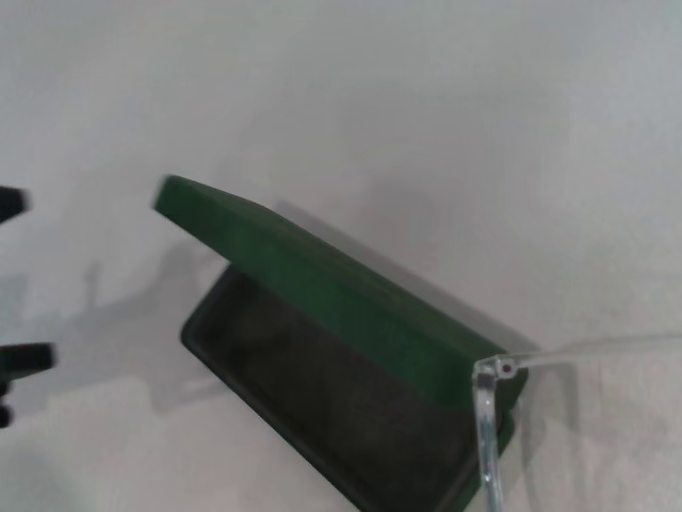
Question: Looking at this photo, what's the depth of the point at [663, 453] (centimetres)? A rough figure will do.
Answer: About 22 cm.

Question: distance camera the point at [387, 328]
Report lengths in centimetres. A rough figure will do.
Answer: About 20 cm.

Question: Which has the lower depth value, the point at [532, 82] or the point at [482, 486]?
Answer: The point at [482, 486].

